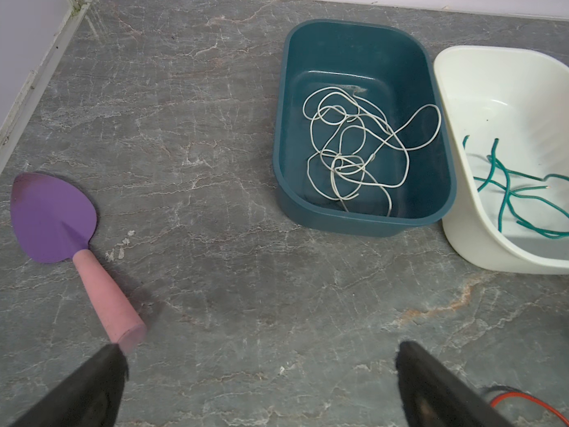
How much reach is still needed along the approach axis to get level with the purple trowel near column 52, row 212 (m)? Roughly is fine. 0.19m in the pointing direction.
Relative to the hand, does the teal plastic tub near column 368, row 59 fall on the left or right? Hmm, right.
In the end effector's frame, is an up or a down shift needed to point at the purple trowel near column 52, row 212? For pointing at the purple trowel near column 52, row 212, the required vertical shift in the gripper's own frame is down.
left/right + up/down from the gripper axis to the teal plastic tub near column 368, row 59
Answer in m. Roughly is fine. It's 0.15m right and 0.08m up in the gripper's frame.
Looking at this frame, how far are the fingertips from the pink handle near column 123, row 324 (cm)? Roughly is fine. approx 16cm
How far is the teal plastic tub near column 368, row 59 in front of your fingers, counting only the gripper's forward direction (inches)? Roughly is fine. 13in from the fingertips.
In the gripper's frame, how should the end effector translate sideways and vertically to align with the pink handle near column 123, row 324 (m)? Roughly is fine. To line the gripper up with the pink handle near column 123, row 324 in its own frame, it should move 0.10m left and 0.09m down.
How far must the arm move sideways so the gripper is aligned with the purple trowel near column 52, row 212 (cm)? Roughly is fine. About 21cm left, I think.
